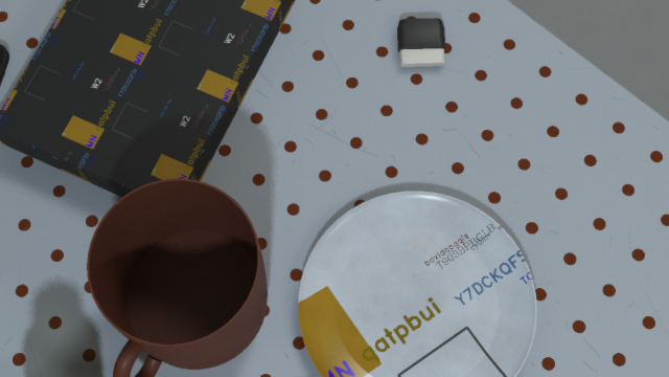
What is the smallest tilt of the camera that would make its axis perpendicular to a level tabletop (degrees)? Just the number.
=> 19
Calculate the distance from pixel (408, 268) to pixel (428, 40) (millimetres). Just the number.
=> 165
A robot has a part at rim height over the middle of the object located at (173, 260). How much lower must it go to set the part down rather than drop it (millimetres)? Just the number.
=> 93
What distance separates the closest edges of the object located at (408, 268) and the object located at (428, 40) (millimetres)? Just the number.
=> 96
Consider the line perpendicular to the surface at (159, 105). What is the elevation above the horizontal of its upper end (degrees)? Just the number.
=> 90
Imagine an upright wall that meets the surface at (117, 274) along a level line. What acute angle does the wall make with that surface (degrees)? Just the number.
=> 3
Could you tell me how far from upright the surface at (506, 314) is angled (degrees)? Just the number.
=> 75
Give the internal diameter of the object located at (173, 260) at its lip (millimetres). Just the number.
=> 96
